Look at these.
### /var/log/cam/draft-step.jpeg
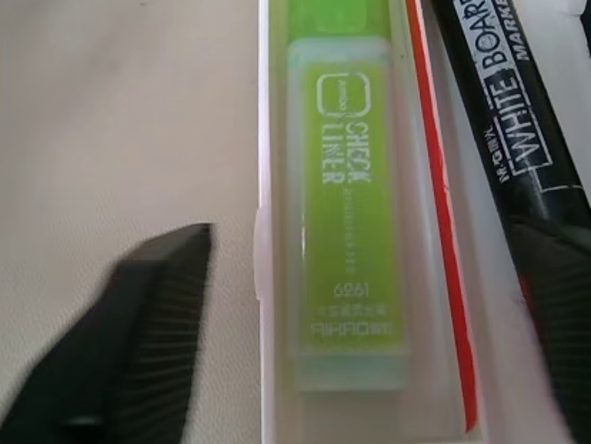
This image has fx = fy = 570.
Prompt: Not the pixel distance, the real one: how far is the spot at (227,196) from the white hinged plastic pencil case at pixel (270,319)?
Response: Looks like 3.5 cm.

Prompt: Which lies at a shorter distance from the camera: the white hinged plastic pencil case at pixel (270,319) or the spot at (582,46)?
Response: The white hinged plastic pencil case at pixel (270,319) sits closer.

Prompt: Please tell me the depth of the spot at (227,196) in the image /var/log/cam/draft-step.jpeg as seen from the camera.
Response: Estimated at 13.5 cm.

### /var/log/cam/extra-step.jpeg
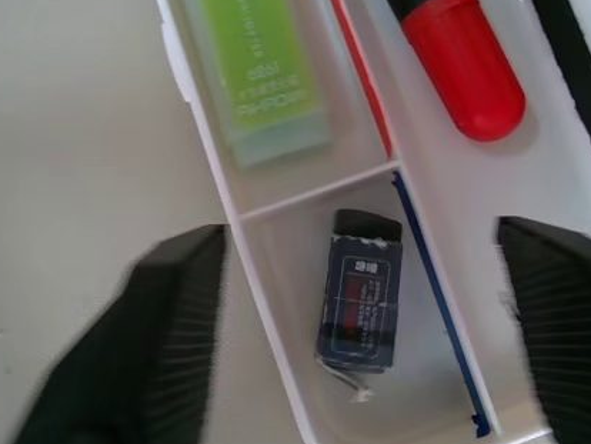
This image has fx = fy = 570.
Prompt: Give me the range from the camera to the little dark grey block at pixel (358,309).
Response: I'd estimate 12.8 cm.

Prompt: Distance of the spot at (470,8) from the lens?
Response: 12.8 cm.

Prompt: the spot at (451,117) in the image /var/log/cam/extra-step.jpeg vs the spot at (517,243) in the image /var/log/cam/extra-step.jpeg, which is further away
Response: The spot at (451,117) in the image /var/log/cam/extra-step.jpeg is further.

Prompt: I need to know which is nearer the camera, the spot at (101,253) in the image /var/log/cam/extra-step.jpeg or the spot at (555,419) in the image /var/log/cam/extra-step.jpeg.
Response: The spot at (555,419) in the image /var/log/cam/extra-step.jpeg is nearer the lens.

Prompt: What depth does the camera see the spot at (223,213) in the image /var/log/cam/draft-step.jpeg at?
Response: It's 13.4 cm away.

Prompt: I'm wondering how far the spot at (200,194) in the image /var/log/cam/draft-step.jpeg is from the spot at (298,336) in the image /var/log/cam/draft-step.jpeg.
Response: 4.5 cm or so.

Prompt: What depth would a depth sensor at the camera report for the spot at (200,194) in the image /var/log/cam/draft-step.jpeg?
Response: About 13.6 cm from the camera.

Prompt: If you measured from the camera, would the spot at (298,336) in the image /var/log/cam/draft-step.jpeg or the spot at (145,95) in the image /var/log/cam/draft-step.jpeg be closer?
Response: The spot at (298,336) in the image /var/log/cam/draft-step.jpeg, by the look of it.

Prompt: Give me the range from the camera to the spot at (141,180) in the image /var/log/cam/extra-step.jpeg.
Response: Depth: 13.6 cm.

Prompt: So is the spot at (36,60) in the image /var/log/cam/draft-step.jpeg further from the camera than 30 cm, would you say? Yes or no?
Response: no

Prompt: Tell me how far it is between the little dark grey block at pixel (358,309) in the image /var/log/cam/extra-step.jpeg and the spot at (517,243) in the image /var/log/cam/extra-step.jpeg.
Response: About 4.4 cm apart.

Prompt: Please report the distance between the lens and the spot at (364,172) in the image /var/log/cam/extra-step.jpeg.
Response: The camera is 13.3 cm from the spot at (364,172) in the image /var/log/cam/extra-step.jpeg.

